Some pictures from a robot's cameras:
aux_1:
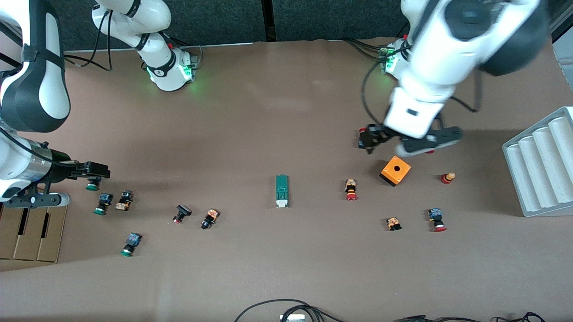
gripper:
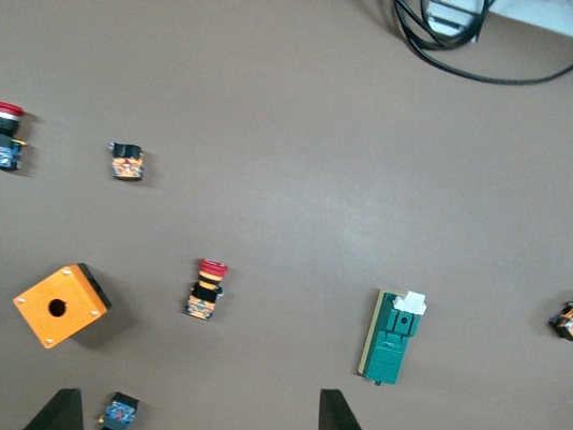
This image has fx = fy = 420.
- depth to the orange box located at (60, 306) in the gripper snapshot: 50.3 cm
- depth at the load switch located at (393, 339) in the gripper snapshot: 54.9 cm
